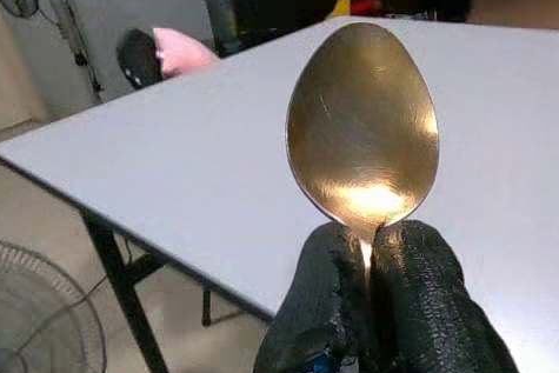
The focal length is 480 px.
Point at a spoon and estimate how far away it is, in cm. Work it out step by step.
Pixel: (363, 127)
Edges: (307, 64), (422, 201)
Span in pixels = sqrt((422 - 307)**2 + (201 - 64)**2) = 179 px
Real span ~ 4.7 cm
Depth = focal length * real span / span in pixels = 480 * 4.7 / 179 = 12.6 cm
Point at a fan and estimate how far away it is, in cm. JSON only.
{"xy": [21, 345], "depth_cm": 76.3}
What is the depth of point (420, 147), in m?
0.125
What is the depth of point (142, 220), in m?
0.387
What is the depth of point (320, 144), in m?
0.121
